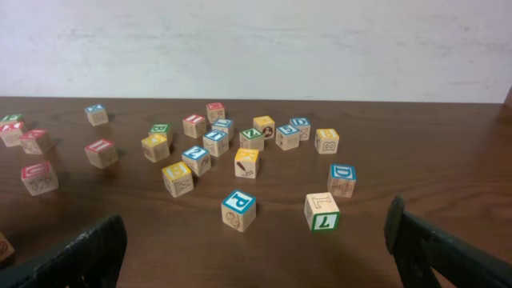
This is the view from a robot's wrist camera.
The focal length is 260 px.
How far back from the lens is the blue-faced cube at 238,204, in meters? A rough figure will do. 0.29 meters
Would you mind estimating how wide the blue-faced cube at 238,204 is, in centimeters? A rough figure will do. 4 centimeters
